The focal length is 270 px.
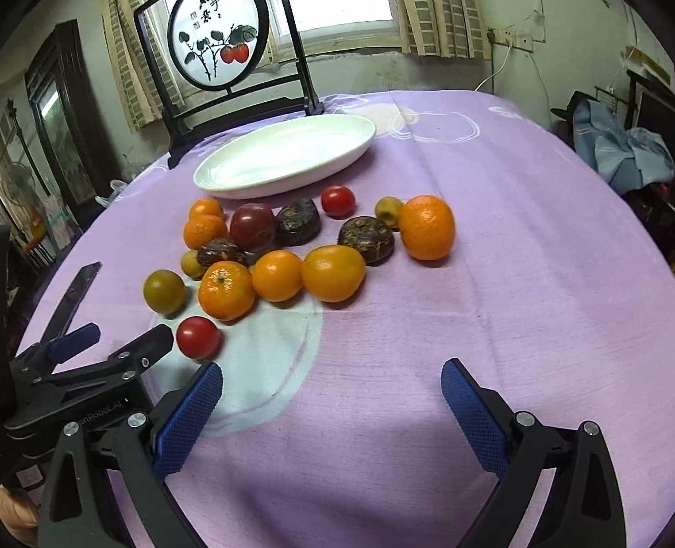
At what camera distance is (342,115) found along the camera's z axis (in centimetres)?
39.1

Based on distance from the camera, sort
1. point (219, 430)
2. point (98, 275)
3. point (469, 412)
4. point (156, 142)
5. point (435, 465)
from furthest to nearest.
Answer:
point (156, 142) > point (98, 275) > point (219, 430) > point (435, 465) > point (469, 412)

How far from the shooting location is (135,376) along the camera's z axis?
0.285 feet

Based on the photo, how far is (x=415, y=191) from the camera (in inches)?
10.15

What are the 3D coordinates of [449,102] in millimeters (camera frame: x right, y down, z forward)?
(228, -351, 440)

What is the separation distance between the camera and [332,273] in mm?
165

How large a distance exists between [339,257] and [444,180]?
170 millimetres

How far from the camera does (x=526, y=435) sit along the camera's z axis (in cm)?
5.4

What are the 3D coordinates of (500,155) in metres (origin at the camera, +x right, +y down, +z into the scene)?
(0.210, -0.155, 0.282)

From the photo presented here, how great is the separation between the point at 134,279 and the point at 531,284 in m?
0.382

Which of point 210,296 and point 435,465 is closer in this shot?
point 435,465

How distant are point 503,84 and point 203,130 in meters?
1.160

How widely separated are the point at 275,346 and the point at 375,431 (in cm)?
8.3

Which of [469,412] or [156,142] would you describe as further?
[156,142]

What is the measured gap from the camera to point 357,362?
0.151 m

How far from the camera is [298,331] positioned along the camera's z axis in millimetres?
172

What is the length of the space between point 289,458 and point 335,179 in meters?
0.275

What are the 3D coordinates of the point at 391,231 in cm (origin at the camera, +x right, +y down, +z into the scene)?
(4.1, -3.2, 20.3)

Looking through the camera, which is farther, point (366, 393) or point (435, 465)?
point (366, 393)

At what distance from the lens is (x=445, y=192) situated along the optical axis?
0.812 ft

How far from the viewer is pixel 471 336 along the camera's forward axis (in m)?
0.146

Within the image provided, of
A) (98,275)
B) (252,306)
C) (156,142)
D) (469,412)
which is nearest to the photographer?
(469,412)

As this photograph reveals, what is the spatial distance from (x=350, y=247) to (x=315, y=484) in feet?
0.505
